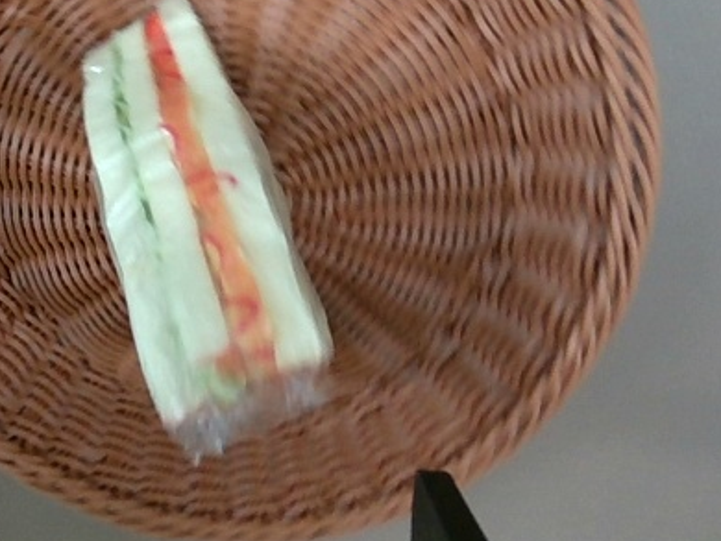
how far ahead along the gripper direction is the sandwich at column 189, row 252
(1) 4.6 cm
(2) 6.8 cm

1

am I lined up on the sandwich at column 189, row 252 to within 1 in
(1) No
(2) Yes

1

